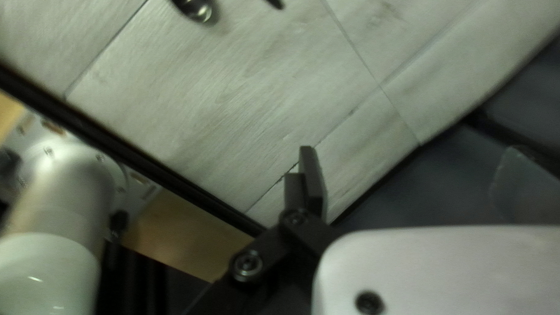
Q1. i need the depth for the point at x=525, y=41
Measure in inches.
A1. The distance between the lens and the point at x=525, y=41 is 20.2 inches.

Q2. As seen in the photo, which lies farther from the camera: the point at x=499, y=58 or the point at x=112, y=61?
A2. For the point at x=499, y=58 versus the point at x=112, y=61, the deeper object is the point at x=499, y=58.

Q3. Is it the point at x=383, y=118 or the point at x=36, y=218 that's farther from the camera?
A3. Of the point at x=383, y=118 and the point at x=36, y=218, the one sitting further away is the point at x=383, y=118.

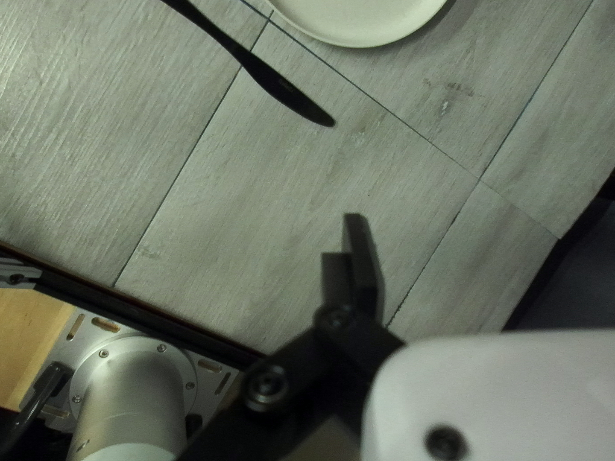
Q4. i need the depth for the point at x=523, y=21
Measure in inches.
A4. The distance between the lens and the point at x=523, y=21 is 20.5 inches.

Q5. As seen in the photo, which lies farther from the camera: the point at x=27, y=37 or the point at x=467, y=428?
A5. For the point at x=27, y=37 versus the point at x=467, y=428, the deeper object is the point at x=27, y=37.

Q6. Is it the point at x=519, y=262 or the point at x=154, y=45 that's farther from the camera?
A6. Of the point at x=519, y=262 and the point at x=154, y=45, the one sitting further away is the point at x=519, y=262.

